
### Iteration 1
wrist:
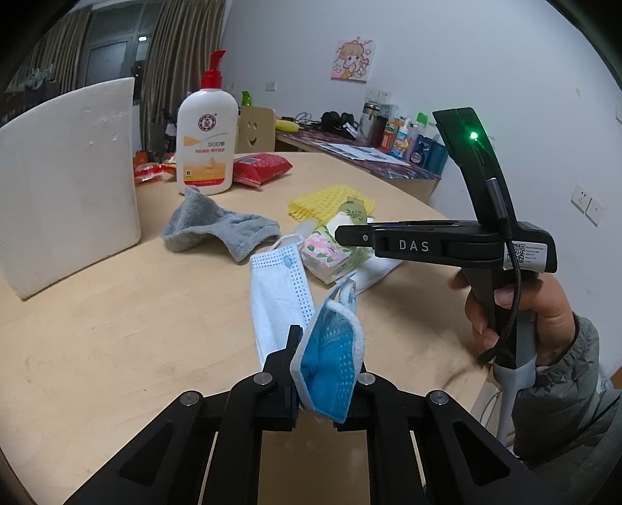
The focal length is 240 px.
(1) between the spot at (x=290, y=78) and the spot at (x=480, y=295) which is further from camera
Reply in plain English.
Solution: The spot at (x=290, y=78), by depth.

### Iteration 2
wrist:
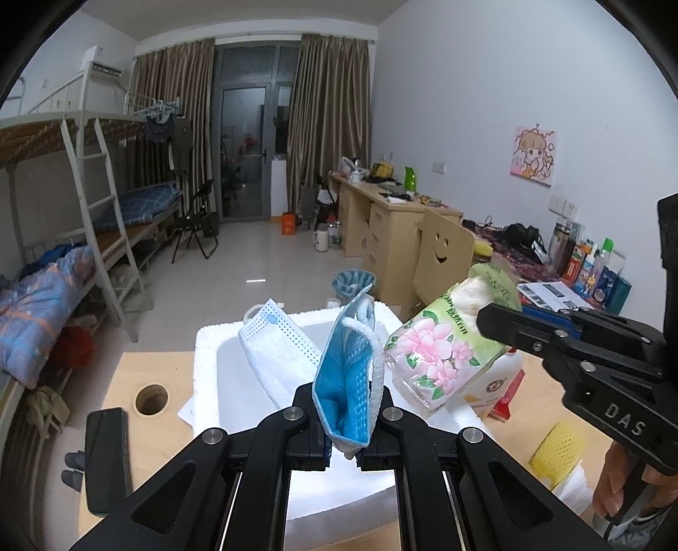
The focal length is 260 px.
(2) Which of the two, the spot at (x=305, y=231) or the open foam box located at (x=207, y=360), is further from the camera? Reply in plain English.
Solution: the spot at (x=305, y=231)
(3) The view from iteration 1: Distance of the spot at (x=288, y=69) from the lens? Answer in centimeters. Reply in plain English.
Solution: Roughly 139.2 cm from the viewpoint.
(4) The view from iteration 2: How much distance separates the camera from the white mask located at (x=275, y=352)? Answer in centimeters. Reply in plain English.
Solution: Close to 15.3 cm.
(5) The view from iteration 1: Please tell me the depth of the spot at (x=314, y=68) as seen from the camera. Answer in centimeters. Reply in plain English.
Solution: Close to 121.6 cm.
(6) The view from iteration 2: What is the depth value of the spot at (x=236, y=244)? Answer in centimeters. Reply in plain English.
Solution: About 267.2 cm from the camera.
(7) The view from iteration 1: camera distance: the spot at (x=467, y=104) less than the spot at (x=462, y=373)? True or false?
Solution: False.
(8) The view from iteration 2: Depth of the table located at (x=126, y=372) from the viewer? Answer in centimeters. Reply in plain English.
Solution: Depth: 30.7 cm.
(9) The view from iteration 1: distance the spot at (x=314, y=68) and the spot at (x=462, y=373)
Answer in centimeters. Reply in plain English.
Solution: Straight line: 182.7 cm.
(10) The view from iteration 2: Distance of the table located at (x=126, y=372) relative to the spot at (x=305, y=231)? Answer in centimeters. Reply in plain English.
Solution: Close to 297.4 cm.
